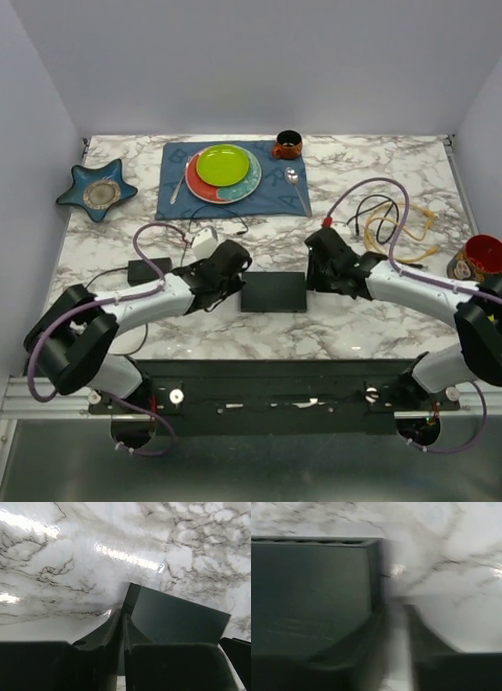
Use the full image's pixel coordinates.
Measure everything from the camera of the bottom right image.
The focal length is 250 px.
Question: Estimate the distance from the camera to the switch @ (x=283, y=597).
(A) 3.2 cm
(B) 14.2 cm
(C) 6.7 cm
Answer: B

Question: Left/right offset of the switch @ (x=283, y=597) with respect to the end effector?
(A) right 6.3 cm
(B) left 6.3 cm
Answer: B

